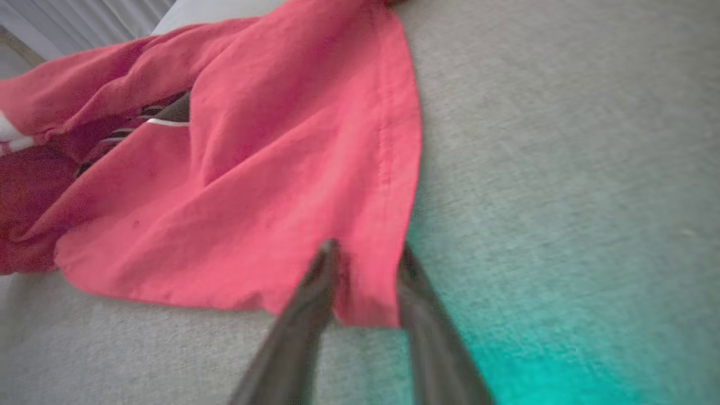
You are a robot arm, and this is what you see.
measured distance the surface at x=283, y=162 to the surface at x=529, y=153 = 0.10 m.
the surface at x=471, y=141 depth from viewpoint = 0.11 m.
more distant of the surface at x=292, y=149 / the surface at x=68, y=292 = The surface at x=68, y=292.
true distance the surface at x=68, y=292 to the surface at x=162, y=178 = 0.09 m.
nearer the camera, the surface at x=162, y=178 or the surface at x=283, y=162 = The surface at x=283, y=162.
